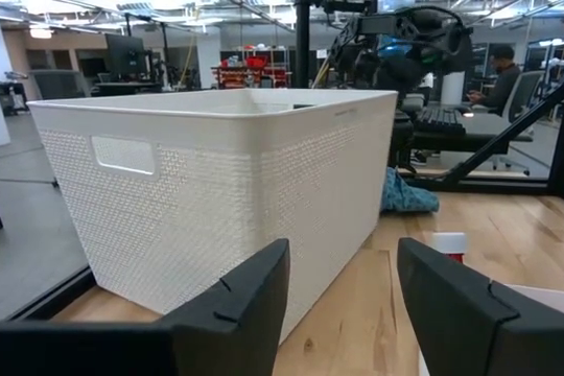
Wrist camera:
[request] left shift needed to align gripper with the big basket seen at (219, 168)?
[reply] yes
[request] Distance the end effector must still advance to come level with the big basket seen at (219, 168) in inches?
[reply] 5.3
